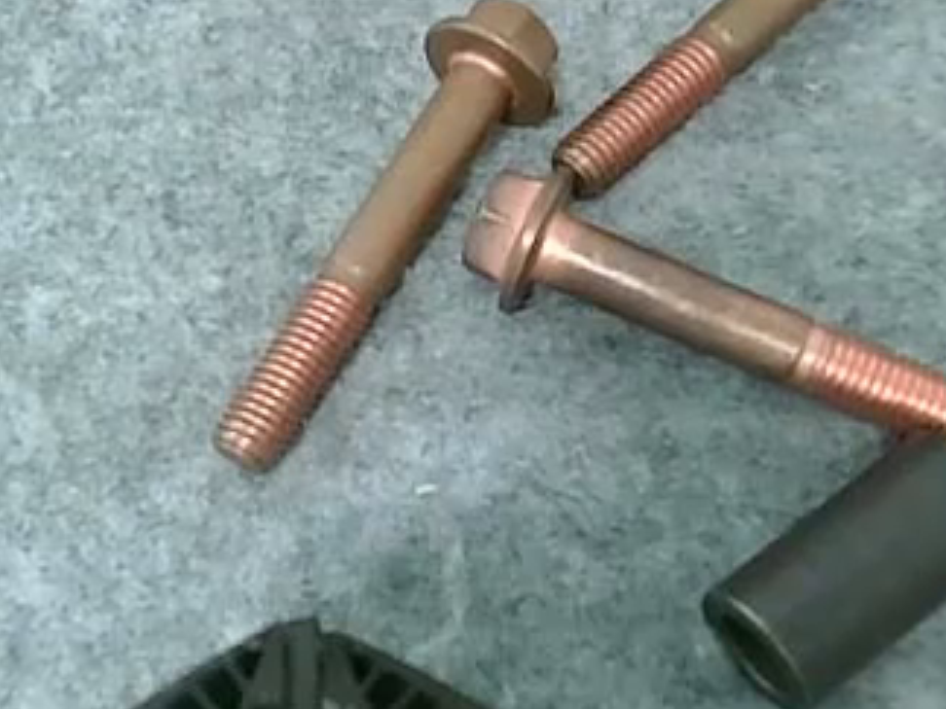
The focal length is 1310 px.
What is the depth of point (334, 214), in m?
0.19
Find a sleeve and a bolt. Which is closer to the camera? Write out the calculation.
Sleeve: at (862, 567), depth: about 15.0 cm
Bolt: at (392, 231), depth: about 17.9 cm
Depths: 15.0 < 17.9
Closer: sleeve
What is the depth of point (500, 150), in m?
0.19
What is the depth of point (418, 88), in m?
0.20
